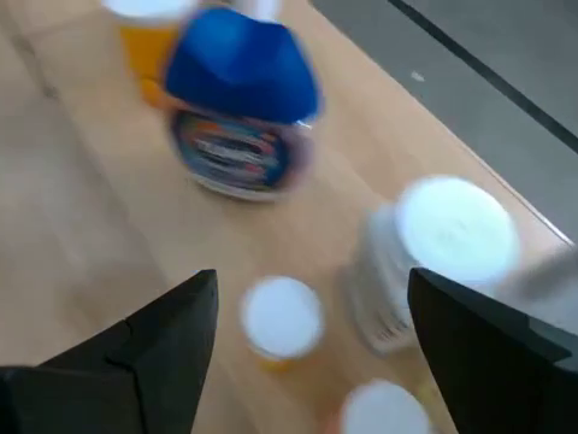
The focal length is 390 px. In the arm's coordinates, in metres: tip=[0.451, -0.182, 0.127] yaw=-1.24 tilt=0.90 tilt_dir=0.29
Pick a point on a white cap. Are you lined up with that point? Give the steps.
White cap: pixel (281, 312)
Spot straight below the gripper: (310, 310)
Gap right in the picture ≈ -0.010 m
Gap up in the picture ≈ -0.001 m
Picture right, in the arm's axes = (cos(yaw), sin(yaw)) = (cos(-1.24), sin(-1.24)) = (0.325, -0.946)
Picture up, in the arm's axes = (-sin(yaw), cos(yaw)) = (0.946, 0.325)
Move = gap right × picture right + gap up × picture up = -0.010 × (0.325, -0.946) + (-0.001) × (0.946, 0.325) = (-0.004, 0.009) m
Goal = tip + move = (0.451, -0.182) + (-0.004, 0.009) = (0.447, -0.173) m
Length of the move = √((-0.004)² + 0.009²) = 0.010 m
Lined up (within 0.02 m)? 0.010 < 0.02, so yes
